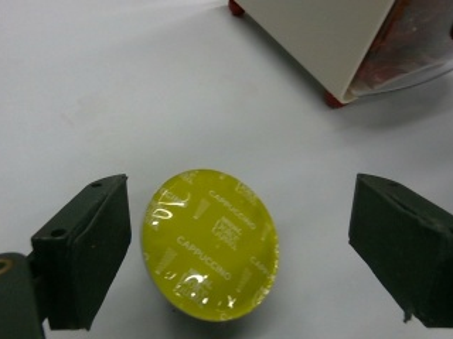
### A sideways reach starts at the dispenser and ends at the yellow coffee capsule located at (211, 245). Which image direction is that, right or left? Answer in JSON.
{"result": "left"}

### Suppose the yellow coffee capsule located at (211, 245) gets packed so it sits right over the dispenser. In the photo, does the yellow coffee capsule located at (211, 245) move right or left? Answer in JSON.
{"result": "right"}

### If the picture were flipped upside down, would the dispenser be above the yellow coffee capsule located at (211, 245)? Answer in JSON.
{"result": "no"}

